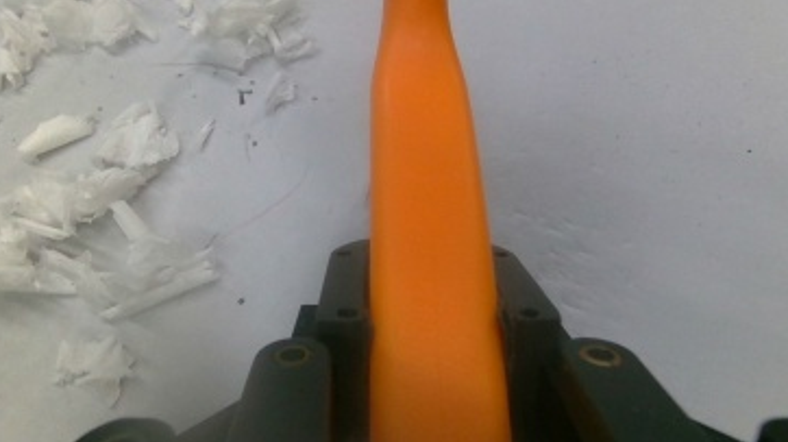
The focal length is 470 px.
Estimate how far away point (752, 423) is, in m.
0.135
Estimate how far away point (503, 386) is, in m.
0.078
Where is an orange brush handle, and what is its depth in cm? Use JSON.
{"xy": [438, 395], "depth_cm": 7.5}
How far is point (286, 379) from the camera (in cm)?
6.7
